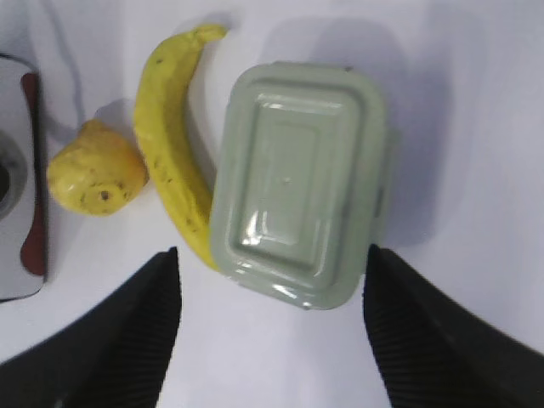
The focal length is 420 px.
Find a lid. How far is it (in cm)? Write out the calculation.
Position in the image: (299, 184)
Edges: (281, 299), (319, 65)
Size in pixels = sqrt((319 - 281)^2 + (299 - 65)^2) = 237 px
Actual size: about 13.8 cm
Distance from the camera = focal length * actual size / size in pixels = 420 * 13.8 / 237 = 24.5 cm
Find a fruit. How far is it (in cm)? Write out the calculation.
Position in the image: (99, 172)
Edges: (66, 207), (127, 140)
Size in pixels = sqrt((127 - 66)^2 + (207 - 140)^2) = 91 px
Actual size: about 7.0 cm
Distance from the camera = focal length * actual size / size in pixels = 420 * 7.0 / 91 = 32.3 cm
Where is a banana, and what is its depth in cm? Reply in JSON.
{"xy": [168, 70], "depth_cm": 31.9}
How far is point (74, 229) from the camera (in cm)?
40.9
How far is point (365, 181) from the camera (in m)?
0.227
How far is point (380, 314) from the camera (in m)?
0.106
